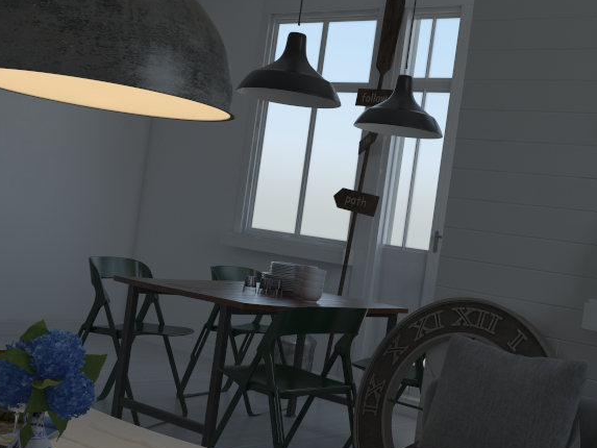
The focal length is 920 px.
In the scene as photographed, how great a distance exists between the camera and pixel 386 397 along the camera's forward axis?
178 inches

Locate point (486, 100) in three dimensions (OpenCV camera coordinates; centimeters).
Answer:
(92, -60, 447)

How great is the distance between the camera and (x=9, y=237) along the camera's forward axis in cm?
873

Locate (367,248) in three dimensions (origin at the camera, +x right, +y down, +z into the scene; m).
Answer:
(0.58, 0.21, 7.77)

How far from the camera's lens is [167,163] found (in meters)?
9.57

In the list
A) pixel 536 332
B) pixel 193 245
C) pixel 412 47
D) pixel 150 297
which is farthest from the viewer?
pixel 193 245

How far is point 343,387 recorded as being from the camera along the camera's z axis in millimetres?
4833

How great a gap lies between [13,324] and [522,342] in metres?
5.96

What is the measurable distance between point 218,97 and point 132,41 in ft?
0.77

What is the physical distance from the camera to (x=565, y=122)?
4.18m

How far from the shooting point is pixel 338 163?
8170 mm

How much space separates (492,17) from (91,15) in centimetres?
303

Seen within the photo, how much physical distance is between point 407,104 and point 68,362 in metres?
4.75

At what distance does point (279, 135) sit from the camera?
28.4 feet

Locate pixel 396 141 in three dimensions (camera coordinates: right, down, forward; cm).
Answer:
(83, -70, 777)

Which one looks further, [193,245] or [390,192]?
[193,245]

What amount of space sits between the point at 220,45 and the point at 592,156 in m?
2.52

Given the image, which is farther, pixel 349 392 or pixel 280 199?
pixel 280 199

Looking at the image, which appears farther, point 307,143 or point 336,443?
point 307,143

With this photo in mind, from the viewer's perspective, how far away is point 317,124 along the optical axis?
837 centimetres

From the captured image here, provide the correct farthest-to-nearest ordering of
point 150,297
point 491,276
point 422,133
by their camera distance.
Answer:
point 422,133, point 150,297, point 491,276

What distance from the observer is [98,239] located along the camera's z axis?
9.45m

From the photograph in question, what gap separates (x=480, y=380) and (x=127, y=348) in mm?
2491
